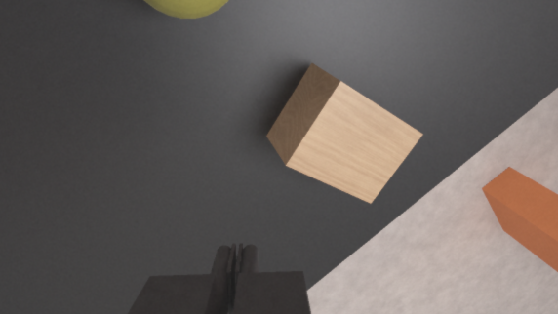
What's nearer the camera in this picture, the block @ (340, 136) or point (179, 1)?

point (179, 1)

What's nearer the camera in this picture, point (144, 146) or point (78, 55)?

point (78, 55)

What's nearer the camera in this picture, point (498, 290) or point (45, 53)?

point (45, 53)

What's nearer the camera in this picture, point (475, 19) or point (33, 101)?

point (33, 101)

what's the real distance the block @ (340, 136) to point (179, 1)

about 9.0 cm

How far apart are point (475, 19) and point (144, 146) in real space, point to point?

about 19.1 cm

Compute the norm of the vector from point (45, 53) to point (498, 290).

about 244.5 cm

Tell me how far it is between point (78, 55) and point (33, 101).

about 2.9 cm

